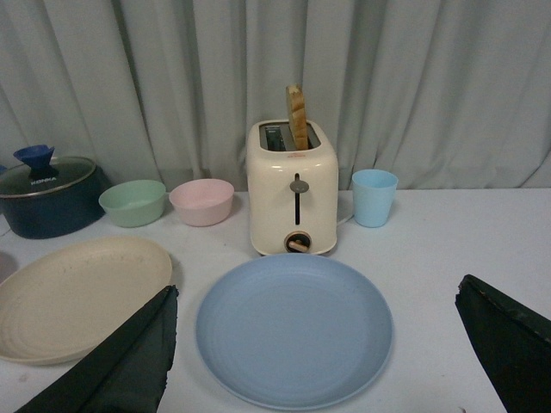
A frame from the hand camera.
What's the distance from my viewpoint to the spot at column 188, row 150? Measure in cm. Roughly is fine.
67 centimeters.
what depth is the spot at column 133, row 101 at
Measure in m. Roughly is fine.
0.62 meters.
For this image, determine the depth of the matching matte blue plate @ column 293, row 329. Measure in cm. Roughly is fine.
41 centimeters.
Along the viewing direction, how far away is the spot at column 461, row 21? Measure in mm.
539 millimeters.
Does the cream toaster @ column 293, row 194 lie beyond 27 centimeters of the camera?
Yes.
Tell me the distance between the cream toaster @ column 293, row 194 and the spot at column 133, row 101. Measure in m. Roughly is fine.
0.37 meters.
